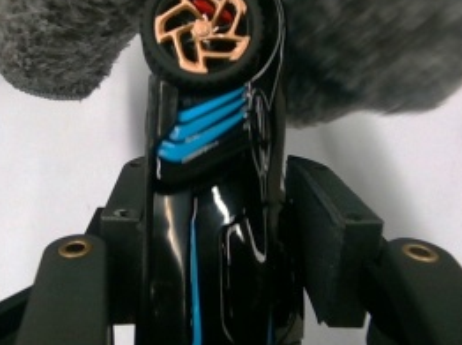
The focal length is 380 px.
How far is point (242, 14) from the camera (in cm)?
7.3
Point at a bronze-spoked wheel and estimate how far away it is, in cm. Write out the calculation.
Position in the image: (201, 29)
Edge pixels: (141, 29), (261, 29)
Size in the image = 261 - 141 = 120 px
Real size ≈ 2.3 cm
Distance = focal length * real size / size in the image = 380 * 2.3 / 120 = 7.3 cm
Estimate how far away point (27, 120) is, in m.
0.233
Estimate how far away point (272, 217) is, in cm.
7.4
